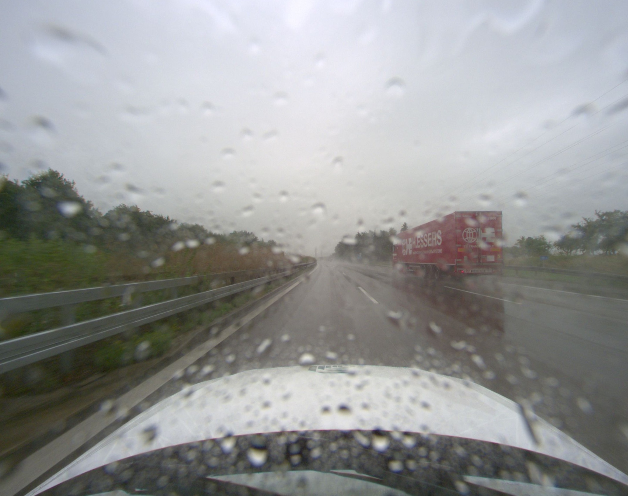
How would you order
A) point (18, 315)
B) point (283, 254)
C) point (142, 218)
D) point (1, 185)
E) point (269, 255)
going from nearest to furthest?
point (18, 315)
point (269, 255)
point (283, 254)
point (1, 185)
point (142, 218)

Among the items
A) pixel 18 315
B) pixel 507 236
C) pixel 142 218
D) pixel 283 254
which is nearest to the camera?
pixel 18 315

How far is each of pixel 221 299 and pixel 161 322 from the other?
2.67 metres

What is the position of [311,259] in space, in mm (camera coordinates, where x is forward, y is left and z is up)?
(46743, 372, -1956)

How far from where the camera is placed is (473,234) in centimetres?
1416

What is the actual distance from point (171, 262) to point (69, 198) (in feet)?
121

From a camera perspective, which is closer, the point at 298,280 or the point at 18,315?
the point at 18,315

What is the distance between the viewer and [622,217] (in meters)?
29.1

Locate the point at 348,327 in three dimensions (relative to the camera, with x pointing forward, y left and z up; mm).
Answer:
(6173, -783, -1747)

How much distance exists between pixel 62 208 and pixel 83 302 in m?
37.9

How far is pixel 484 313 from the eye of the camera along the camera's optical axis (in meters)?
13.8

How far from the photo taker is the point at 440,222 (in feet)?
48.2

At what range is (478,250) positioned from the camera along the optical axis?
46.1 feet

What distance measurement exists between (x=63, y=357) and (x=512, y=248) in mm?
16903

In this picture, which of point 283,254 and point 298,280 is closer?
point 298,280

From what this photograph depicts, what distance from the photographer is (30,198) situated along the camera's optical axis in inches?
1134

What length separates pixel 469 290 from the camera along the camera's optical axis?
39.6ft

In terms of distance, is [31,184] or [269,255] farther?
[31,184]

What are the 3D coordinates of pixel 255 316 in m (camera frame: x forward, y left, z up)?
(7.89, 1.62, -1.88)

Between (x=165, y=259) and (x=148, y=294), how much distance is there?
188cm

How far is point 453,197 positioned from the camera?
14358mm

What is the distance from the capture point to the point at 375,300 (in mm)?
10184

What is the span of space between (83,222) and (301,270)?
27.2 meters
